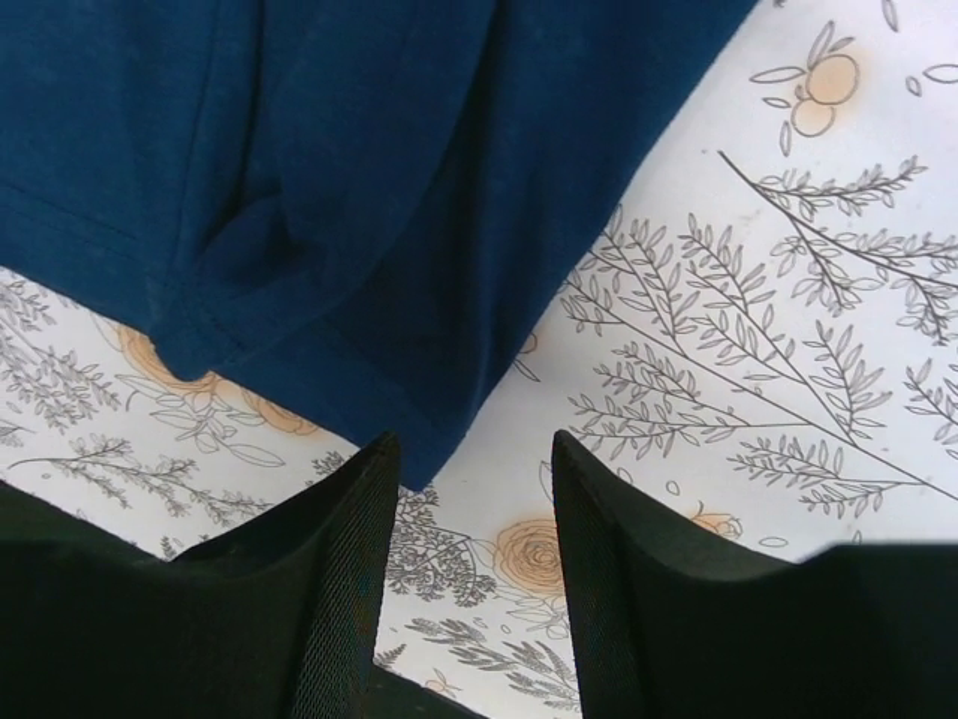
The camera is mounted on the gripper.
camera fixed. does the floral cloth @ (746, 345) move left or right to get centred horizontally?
left
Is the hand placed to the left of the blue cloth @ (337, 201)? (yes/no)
no
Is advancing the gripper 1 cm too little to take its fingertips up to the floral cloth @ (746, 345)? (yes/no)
yes
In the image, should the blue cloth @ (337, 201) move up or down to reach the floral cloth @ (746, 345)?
down
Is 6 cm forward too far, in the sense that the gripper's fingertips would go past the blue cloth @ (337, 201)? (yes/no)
yes
